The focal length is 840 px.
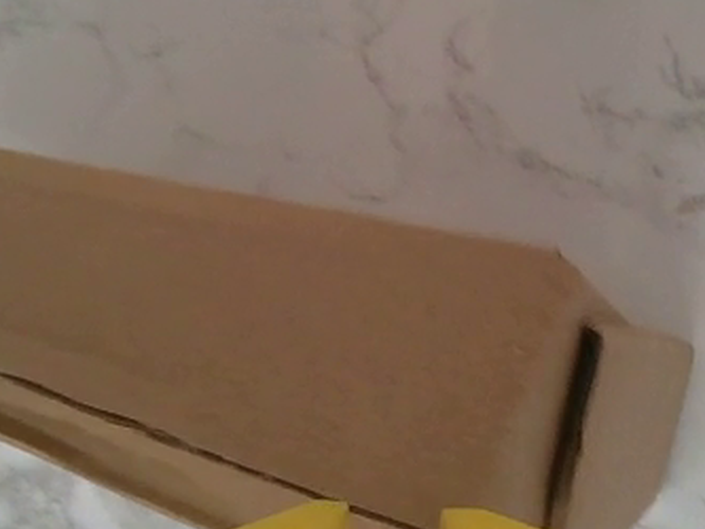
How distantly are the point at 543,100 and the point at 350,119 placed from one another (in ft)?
0.25

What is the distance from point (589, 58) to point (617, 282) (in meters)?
0.08

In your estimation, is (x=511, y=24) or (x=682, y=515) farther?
(x=511, y=24)

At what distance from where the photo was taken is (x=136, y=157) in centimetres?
37.4

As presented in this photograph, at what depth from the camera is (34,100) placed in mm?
406

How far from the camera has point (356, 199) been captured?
0.32 meters

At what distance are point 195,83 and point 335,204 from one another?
0.09 metres

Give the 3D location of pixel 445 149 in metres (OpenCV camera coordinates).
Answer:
(0.035, -0.043, 0.306)

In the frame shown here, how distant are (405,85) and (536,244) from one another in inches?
3.14

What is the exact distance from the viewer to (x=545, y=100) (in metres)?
0.29

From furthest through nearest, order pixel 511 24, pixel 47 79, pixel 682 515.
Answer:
1. pixel 47 79
2. pixel 511 24
3. pixel 682 515

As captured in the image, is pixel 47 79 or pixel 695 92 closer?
pixel 695 92

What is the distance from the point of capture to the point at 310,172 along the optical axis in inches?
13.10

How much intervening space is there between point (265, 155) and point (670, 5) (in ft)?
0.54

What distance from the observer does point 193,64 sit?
362mm

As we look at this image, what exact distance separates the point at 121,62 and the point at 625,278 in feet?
0.80

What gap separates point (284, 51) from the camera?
0.34 meters

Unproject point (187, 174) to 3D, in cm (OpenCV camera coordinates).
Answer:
(-7.1, -3.9, 36.1)

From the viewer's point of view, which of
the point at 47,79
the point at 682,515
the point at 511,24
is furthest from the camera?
the point at 47,79

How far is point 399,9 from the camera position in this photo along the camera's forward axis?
1.039 ft

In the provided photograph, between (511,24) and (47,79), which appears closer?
(511,24)

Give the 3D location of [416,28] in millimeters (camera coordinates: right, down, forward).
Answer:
(24, -90, 313)

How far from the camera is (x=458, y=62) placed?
305 mm
